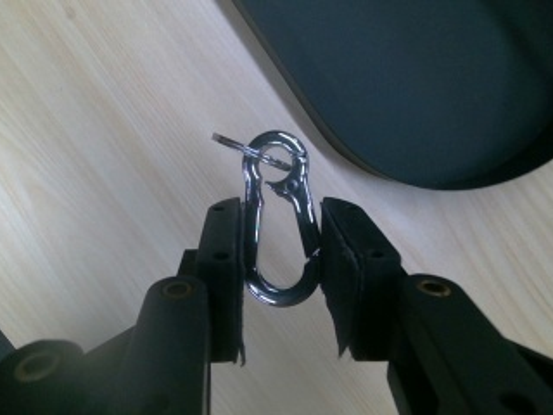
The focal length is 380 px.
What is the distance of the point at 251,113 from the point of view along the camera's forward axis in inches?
8.18

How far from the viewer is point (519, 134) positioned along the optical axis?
214mm

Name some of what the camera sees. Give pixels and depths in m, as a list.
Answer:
- shiny metal carabiner (275, 222): 0.215 m

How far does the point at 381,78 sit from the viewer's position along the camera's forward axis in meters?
0.208

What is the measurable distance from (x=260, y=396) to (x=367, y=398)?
64mm

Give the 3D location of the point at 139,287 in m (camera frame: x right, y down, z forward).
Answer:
(-0.081, 0.047, 0.214)

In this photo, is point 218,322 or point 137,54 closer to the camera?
point 218,322

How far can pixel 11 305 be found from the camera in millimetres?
211

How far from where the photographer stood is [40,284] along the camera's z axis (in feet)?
0.692

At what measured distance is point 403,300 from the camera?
7.2cm

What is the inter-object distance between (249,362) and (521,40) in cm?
23.2

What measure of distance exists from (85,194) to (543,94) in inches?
10.14

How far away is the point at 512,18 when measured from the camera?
0.677 feet

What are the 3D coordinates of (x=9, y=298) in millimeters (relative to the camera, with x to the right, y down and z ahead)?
(-159, 54, 210)

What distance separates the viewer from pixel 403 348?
74 millimetres

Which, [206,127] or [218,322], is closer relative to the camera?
[218,322]

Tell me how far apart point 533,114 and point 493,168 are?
0.035 m
